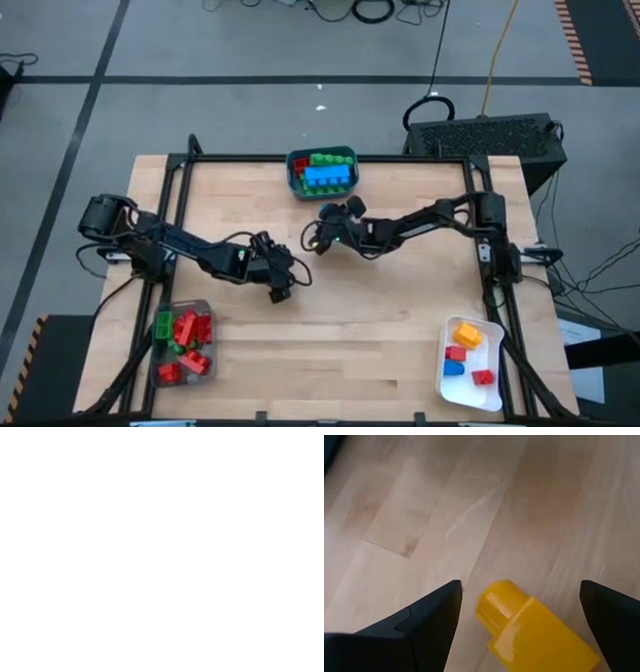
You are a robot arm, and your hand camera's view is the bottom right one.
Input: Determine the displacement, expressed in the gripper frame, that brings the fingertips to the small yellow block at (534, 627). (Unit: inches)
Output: Right by 0.2in / down by 0.2in / back by 0.8in.
